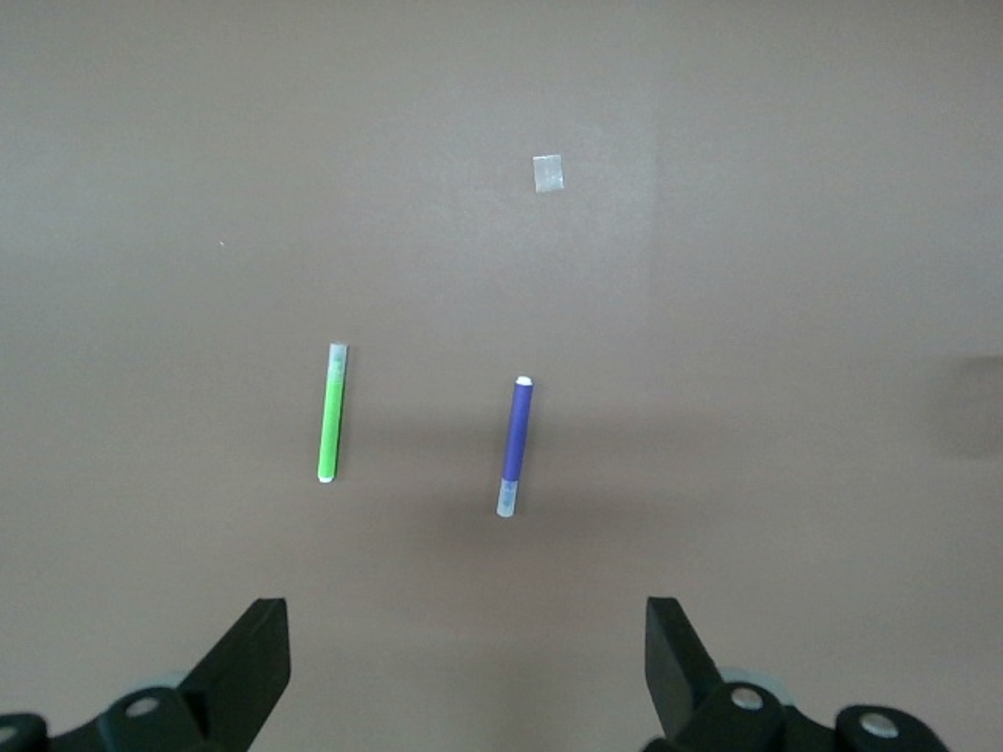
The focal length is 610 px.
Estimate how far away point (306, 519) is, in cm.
59.3
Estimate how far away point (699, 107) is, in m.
0.506
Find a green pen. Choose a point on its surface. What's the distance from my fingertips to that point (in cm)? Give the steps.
Where the fingertips would meet: at (468, 612), depth ≈ 16.4 cm
Green pen: at (333, 412), depth ≈ 56.5 cm
Ahead = object depth - fingertip depth = 56.5 - 16.4 = 40.1 cm
Right of the fingertips ≈ -15.1 cm
Down from the fingertips ≈ -3.4 cm
Total distance = sqrt(ahead^2 + right^2 + down^2) = sqrt(40.1^2 + (-15.1)^2 + (-3.4)^2) = 43.0 cm
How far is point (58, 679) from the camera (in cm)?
64.3
